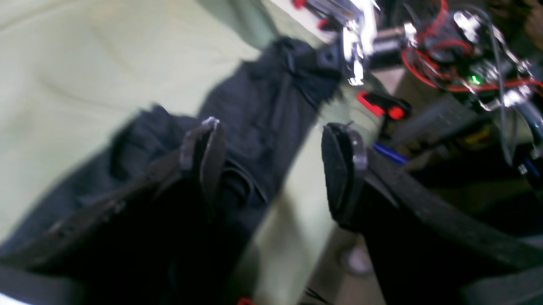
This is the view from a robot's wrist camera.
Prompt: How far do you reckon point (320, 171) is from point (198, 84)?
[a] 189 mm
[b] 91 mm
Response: [a] 189 mm

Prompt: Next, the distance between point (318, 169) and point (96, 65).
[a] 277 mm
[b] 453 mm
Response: [a] 277 mm

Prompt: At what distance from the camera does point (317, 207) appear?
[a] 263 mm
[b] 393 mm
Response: [a] 263 mm

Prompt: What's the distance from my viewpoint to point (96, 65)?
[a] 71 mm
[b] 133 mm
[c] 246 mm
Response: [c] 246 mm

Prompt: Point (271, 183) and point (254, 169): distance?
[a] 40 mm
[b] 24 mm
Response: [b] 24 mm

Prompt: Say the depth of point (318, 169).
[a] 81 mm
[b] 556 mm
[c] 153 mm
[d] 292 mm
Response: [d] 292 mm

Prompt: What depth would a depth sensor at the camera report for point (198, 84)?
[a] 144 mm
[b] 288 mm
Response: [b] 288 mm

